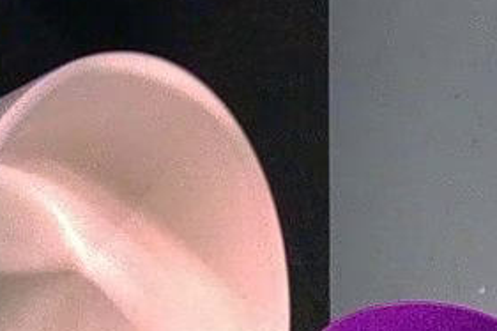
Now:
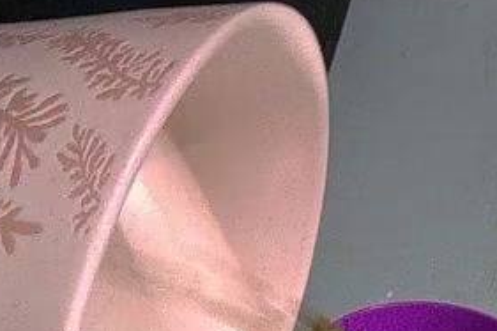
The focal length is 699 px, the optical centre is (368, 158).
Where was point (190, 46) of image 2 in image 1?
[2, 113]
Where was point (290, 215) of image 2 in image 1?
[247, 238]
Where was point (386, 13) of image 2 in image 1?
[394, 24]
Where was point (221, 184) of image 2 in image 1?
[177, 230]
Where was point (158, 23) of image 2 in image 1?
out of view
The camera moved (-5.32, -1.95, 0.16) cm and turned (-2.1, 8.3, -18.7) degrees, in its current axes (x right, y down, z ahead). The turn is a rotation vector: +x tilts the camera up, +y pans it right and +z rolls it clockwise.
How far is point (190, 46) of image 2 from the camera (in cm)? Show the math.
Match in image 1: (2, 113)
Lens distortion: small
Corrected for the turn = (2, 113) rotated by (2.1, -8.3, 18.7) degrees = (-97, -62)
Disparity in x = -97 − 190 = -287 px
Pixels from centre = -97 − 368 = -465 px
Depth = (focal length × move right − pixels from centre × move ahead) ÷ disparity = (699 × (-5.32) − (-465) × 0.16) ÷ (-287) = (-3718.68 − (-74.4)) ÷ (-287) = -3644.28 ÷ (-287) = 12.7 cm
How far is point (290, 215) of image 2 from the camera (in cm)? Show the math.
Match in image 1: (247, 238)
Lens distortion: small
Corrected for the turn = (247, 238) rotated by (2.1, -8.3, 18.7) degrees = (125, 154)
Disparity in x = 125 − 290 = -165 px
Pixels from centre = 125 − 368 = -243 px
Depth = (focal length × move right − pixels from centre × move ahead) ÷ disparity = (699 × (-5.32) − (-243) × 0.16) ÷ (-165) = (-3718.68 − (-38.88)) ÷ (-165) = -3679.8 ÷ (-165) = 22.3 cm
